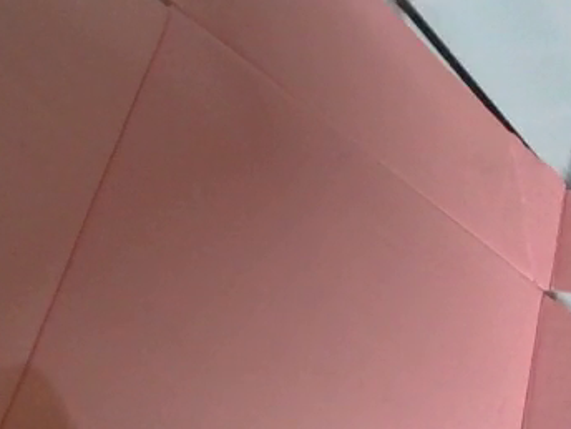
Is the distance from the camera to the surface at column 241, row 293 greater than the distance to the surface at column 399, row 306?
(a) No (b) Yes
(a) No
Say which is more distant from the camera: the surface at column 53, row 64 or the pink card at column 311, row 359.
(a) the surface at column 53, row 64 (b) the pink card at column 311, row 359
(b) the pink card at column 311, row 359
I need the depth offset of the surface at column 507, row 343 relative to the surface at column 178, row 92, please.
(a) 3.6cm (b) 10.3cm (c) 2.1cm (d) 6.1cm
(d) 6.1cm
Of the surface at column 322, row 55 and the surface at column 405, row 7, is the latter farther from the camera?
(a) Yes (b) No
(a) Yes
